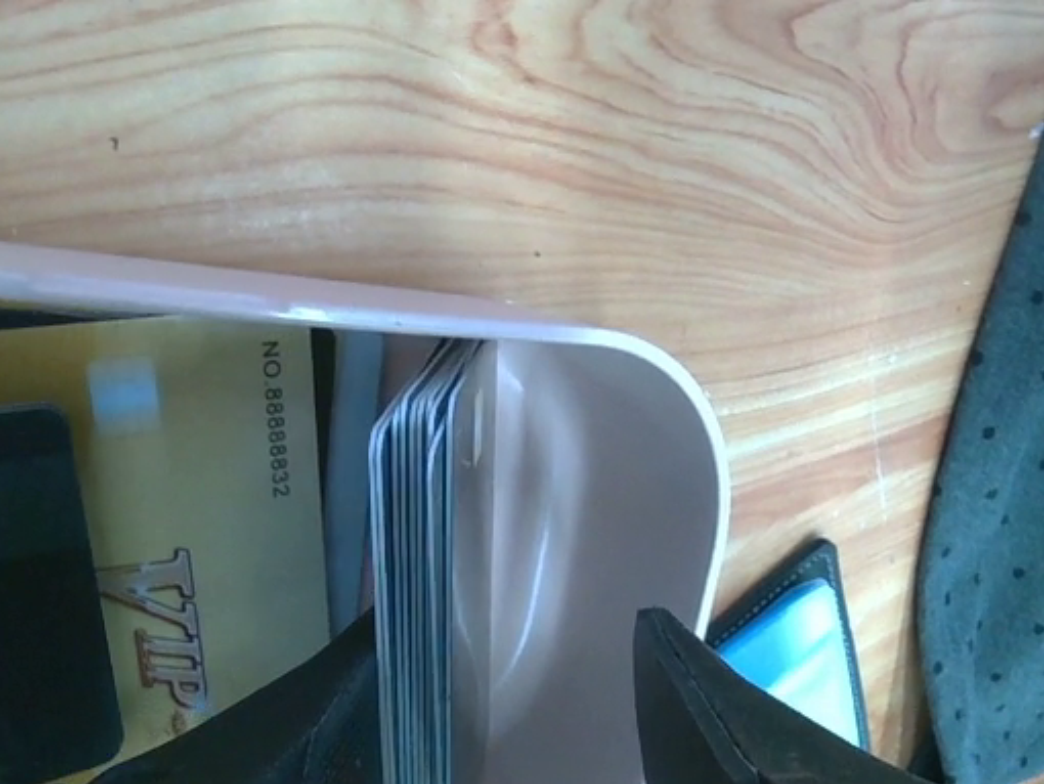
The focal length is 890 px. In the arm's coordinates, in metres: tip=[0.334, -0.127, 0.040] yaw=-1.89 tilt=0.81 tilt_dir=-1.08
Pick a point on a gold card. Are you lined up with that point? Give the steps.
Gold card: at (181, 394)
Going straight down, the gripper lands at: (470, 573)
Offset right in the image ≈ -0.049 m
Offset up in the image ≈ 0.039 m
Image right, in the arm's axes = (cos(yaw), sin(yaw)) = (cos(-1.89), sin(-1.89)) = (-0.314, -0.949)
Image up, in the arm's axes = (-sin(yaw), cos(yaw)) = (0.949, -0.314)
Move = offset right * image right + offset up * image up = -0.049 * (-0.314, -0.949) + 0.039 * (0.949, -0.314) = (0.052, 0.034) m
New position = tip + move = (0.334, -0.127) + (0.052, 0.034) = (0.386, -0.093) m
Length of the move = sqrt(0.052^2 + 0.034^2) = 0.062 m
Lined up (within 0.02 m)? 0.062 >= 0.02, so no
